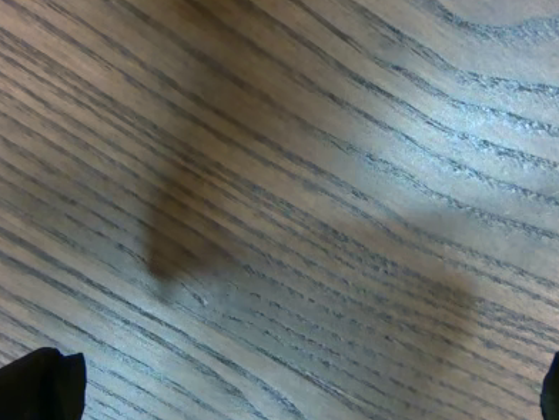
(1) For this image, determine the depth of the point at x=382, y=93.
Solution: approx. 11.2 cm
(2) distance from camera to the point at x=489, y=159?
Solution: approx. 11.4 cm
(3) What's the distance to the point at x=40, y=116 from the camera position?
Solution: approx. 11.8 cm
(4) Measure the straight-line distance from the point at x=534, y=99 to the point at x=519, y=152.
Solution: approx. 1.3 cm
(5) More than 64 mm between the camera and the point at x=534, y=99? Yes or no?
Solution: yes
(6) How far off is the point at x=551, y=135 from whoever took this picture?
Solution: approx. 11.2 cm
